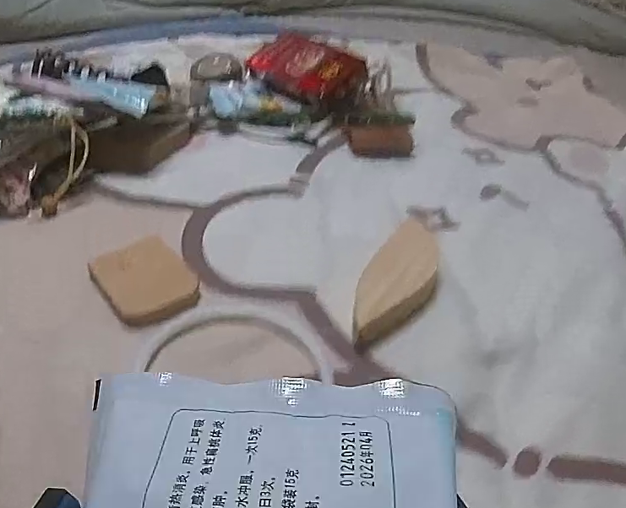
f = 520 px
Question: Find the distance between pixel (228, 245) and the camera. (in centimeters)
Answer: Roughly 27.9 centimeters.

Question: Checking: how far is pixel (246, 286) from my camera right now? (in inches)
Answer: About 10.0 inches.

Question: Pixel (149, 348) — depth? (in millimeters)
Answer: It's roughly 217 millimeters from the lens.

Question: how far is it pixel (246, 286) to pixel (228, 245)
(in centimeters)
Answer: I get 3.6 centimeters.

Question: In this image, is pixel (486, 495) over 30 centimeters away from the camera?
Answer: no

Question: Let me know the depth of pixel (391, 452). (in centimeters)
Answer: Roughly 10.1 centimeters from the viewpoint.

